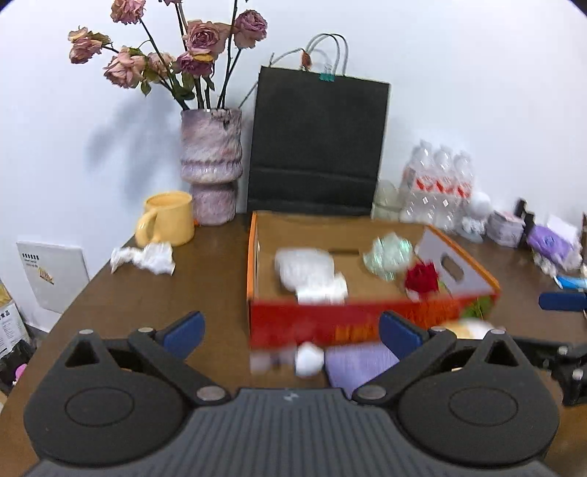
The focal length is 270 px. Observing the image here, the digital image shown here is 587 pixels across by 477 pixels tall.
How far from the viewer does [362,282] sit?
414mm

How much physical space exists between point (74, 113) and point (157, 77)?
40.3 centimetres

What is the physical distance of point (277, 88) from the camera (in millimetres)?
447

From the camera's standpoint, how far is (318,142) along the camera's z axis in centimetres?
49.1

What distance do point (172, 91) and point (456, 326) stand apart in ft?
1.87

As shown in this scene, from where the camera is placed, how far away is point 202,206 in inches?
21.26

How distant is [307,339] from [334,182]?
344 mm

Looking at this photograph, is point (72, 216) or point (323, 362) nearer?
point (323, 362)

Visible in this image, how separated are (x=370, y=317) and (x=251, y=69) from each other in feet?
1.81

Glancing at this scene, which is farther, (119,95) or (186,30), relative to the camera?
(119,95)

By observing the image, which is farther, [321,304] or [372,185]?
[372,185]

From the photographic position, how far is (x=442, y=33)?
1.493 feet

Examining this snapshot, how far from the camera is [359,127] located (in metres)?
0.48

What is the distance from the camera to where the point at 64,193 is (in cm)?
61.2

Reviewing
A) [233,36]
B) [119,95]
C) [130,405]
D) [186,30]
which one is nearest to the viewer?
[130,405]

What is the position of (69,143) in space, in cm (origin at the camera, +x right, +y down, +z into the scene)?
(-63.9, -29.3, 54.9)

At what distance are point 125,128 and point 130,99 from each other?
2.98 inches

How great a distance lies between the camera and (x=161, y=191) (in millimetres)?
634

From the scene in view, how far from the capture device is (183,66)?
339mm

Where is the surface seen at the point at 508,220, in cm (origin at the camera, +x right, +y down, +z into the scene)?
(62.4, -7.4, 60.9)

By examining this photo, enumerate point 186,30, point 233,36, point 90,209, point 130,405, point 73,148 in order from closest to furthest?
point 130,405 < point 186,30 < point 233,36 < point 73,148 < point 90,209

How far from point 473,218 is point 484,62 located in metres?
0.45

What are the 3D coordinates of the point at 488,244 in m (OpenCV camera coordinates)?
(0.539, -0.002, 0.618)
